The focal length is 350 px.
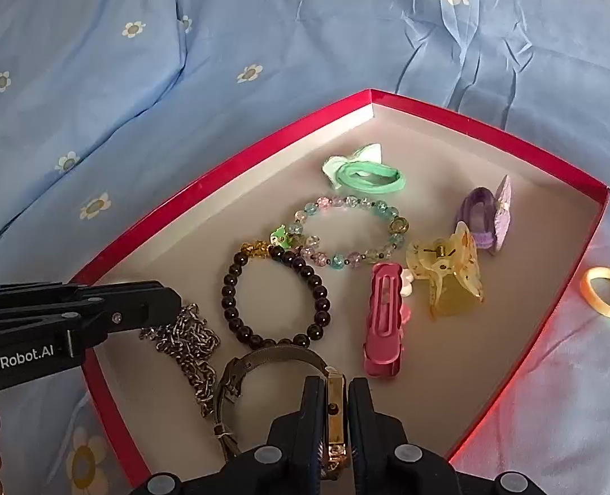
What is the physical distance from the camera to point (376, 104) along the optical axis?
0.282 meters

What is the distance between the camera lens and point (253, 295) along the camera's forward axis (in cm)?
18.2

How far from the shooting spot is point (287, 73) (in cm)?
46.7

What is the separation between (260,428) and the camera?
12.9 cm

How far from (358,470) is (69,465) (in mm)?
178

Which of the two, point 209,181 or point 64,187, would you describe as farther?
point 64,187

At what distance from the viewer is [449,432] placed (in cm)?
10.9

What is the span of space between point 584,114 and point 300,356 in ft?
1.148

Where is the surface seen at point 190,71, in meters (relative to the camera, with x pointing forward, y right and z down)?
(0.622, -0.236, -0.366)

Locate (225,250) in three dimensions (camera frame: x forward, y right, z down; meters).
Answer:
(0.212, -0.049, 0.001)

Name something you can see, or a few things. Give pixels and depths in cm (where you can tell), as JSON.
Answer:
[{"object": "watch", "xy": [337, 421], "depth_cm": 10.7}, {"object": "purple hair tie", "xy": [486, 218]}, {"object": "dark bead bracelet", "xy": [268, 299]}, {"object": "silver chain", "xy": [189, 342]}, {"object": "pink hair clip", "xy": [384, 328], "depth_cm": 14.0}, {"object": "pastel bead bracelet", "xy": [353, 237]}]

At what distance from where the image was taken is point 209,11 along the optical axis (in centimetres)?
55.9

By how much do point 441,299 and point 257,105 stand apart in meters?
0.361

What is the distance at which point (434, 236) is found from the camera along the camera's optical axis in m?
0.184

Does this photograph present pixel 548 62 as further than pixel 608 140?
Yes

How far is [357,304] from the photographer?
163 mm

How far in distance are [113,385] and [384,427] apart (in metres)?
0.149

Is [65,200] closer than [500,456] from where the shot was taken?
No
